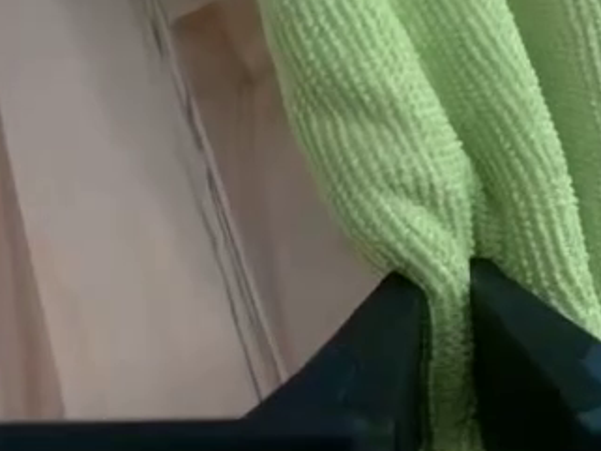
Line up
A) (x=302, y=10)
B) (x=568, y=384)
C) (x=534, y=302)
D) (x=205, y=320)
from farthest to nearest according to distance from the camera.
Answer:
(x=205, y=320) > (x=302, y=10) > (x=534, y=302) > (x=568, y=384)

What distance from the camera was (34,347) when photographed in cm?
13.8

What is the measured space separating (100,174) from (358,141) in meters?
0.07

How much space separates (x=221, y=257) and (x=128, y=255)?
0.069ft

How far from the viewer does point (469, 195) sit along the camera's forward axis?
9.9cm

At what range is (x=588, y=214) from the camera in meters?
0.10

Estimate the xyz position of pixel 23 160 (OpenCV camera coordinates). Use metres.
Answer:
(-0.062, -0.015, 0.146)

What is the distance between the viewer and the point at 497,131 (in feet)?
0.33

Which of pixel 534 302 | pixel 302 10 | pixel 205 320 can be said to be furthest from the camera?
pixel 205 320

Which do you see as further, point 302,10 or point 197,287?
point 197,287

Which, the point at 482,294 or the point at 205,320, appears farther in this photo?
the point at 205,320

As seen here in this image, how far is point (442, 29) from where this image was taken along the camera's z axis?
0.10 metres

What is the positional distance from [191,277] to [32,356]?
0.04m

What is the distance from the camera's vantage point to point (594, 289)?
0.10 metres

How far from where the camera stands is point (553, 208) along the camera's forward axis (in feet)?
0.32

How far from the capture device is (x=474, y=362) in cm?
9.2

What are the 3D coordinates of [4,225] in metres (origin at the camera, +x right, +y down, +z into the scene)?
(-0.065, 0.000, 0.144)

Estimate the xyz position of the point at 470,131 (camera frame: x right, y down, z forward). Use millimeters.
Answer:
(30, -16, 101)

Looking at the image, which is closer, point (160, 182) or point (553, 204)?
point (553, 204)

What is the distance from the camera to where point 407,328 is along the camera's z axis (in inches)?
3.10

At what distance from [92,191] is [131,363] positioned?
0.04 m

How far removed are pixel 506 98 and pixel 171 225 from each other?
0.07 meters

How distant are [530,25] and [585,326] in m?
0.06
